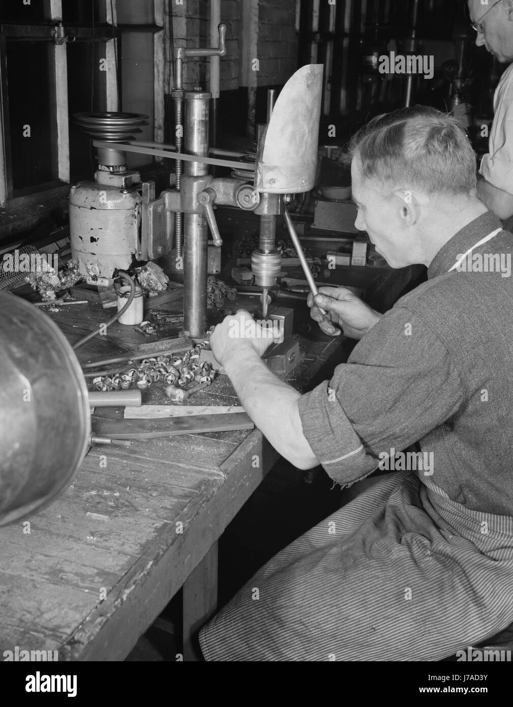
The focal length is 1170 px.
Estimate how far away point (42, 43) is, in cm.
229.1
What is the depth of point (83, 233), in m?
1.927
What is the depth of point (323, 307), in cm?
187.0
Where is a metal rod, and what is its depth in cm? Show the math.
Pixel: (301, 256)
Endpoints: (285, 206), (322, 313)
Apparent size = √((322 - 285)² + (313 - 206)²) = 113 px
Real size ≈ 17.5 cm
Distance from the camera = focal length · real size / apparent size = 1170 · 17.5 / 113 = 181.2 cm
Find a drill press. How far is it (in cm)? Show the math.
Pixel: (193, 188)
Endpoints: (72, 252), (318, 119)
Apparent size = √((318 - 72)² + (252 - 119)²) = 280 px
Real size ≈ 44.1 cm
Distance from the camera = focal length · real size / apparent size = 1170 · 44.1 / 280 = 184.3 cm
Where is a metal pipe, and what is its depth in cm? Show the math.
Pixel: (197, 219)
Endpoints: (194, 336), (197, 90)
Apparent size = √((197 - 194)² + (336 - 90)²) = 246 px
Real size ≈ 38.7 cm
Distance from the camera = focal length · real size / apparent size = 1170 · 38.7 / 246 = 184.1 cm
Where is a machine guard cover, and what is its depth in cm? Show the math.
Pixel: (293, 136)
Endpoints: (277, 192), (311, 63)
Apparent size = √((311 - 277)² + (192 - 63)²) = 133 px
Real size ≈ 19.6 cm
Distance from the camera = focal length · real size / apparent size = 1170 · 19.6 / 133 = 172.4 cm
